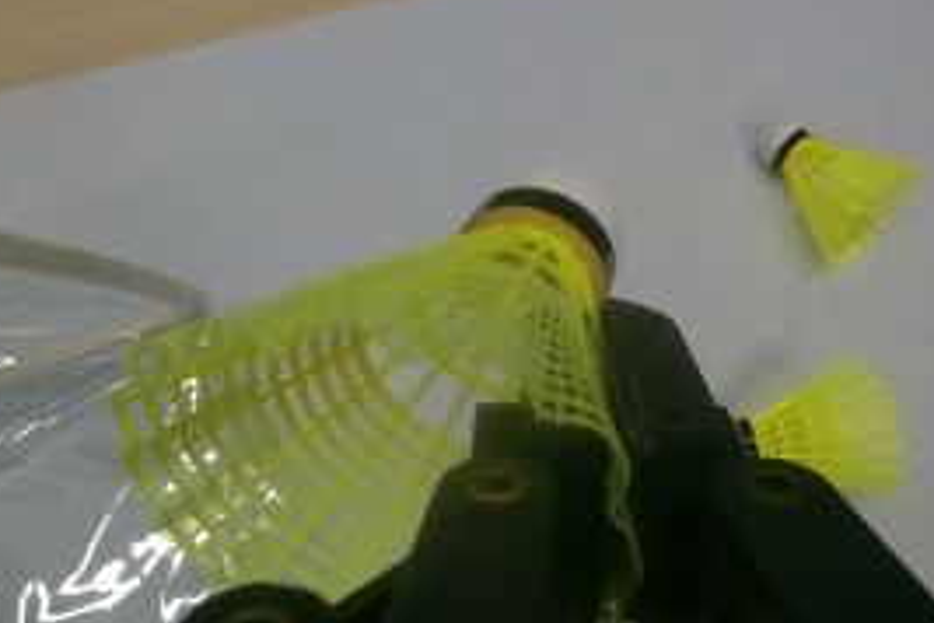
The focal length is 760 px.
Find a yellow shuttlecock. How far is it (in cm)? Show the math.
Pixel: (830, 428)
Opposite edges: (801, 390), (863, 491)
Apparent size = sqrt((863 - 801)^2 + (491 - 390)^2) = 119 px
True size ≈ 5.1 cm
Depth = focal length * true size / apparent size = 760 * 5.1 / 119 = 32.6 cm
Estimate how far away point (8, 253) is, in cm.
22.3
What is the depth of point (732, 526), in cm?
6.7
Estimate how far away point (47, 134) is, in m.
0.341
